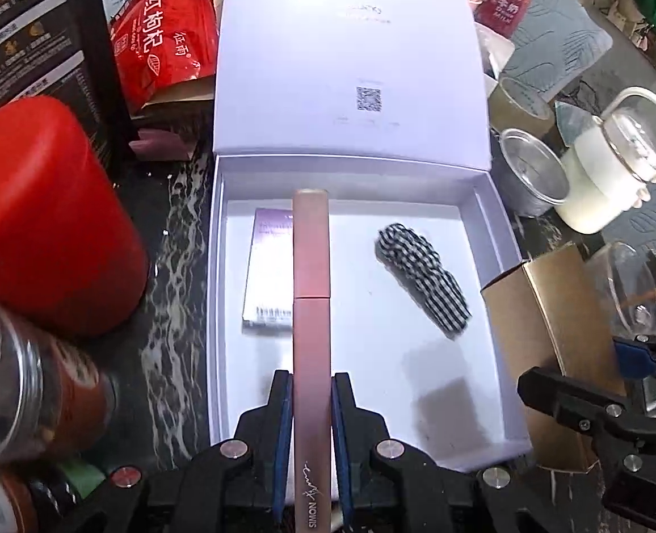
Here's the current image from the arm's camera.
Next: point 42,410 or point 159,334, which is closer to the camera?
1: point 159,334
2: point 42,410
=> 2
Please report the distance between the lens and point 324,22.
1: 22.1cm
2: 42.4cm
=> 1
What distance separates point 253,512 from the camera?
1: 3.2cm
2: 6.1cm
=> 2
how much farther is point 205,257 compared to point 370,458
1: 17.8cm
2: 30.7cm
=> 1
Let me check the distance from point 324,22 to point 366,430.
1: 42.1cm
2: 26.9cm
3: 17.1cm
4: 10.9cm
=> 2
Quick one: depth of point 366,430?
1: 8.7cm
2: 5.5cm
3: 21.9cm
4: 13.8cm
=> 1
